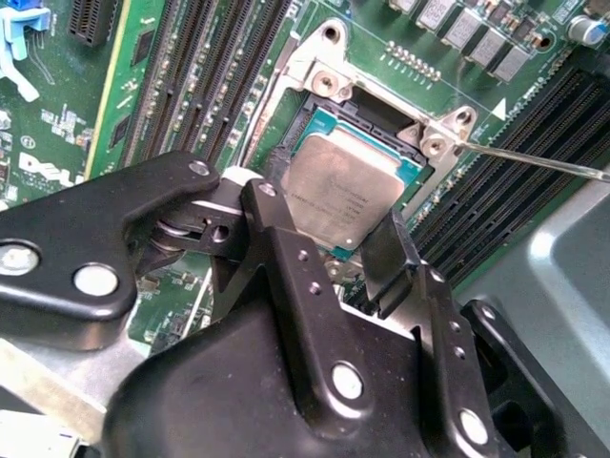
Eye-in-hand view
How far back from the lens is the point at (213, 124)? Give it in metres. 0.136
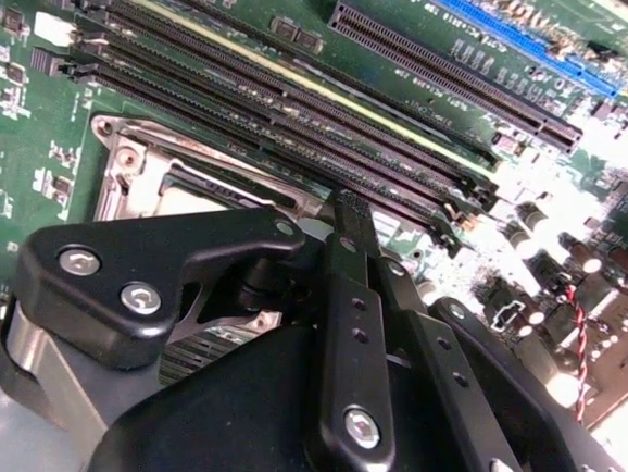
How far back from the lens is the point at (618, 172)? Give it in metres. 0.155
